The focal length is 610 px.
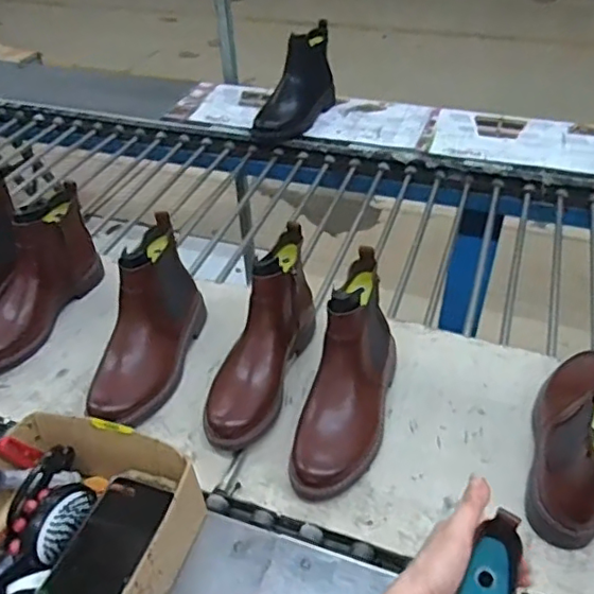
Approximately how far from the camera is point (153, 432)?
765mm

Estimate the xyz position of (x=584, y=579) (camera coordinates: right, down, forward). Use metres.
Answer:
(0.292, 0.287, 0.620)

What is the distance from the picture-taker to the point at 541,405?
75.7cm

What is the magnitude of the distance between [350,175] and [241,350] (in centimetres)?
61.0

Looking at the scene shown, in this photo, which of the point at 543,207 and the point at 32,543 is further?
the point at 543,207

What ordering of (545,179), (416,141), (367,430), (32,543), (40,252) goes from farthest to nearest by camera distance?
(416,141)
(545,179)
(40,252)
(367,430)
(32,543)

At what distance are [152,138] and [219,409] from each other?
84.1 cm

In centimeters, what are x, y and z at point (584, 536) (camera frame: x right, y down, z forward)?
(29.2, 24.2, 61.9)

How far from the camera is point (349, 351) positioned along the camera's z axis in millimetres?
722

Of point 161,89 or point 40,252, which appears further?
point 161,89

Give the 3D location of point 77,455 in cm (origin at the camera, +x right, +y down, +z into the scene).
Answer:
(-23.4, 16.9, 65.3)

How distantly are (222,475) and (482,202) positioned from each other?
0.731m

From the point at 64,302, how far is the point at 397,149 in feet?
2.280

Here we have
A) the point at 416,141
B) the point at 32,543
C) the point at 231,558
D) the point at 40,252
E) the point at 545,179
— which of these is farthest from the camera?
the point at 416,141

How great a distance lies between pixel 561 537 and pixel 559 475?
77mm

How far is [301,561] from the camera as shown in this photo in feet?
2.006

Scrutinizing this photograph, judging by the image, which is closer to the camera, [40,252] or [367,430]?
[367,430]

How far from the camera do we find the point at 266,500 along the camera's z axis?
69.7 centimetres

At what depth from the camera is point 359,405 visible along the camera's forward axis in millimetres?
728

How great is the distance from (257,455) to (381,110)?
2.879 feet

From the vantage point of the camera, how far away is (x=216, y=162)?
4.415ft

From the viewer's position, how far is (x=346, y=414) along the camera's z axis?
2.366 ft

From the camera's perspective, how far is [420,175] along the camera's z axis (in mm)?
1200
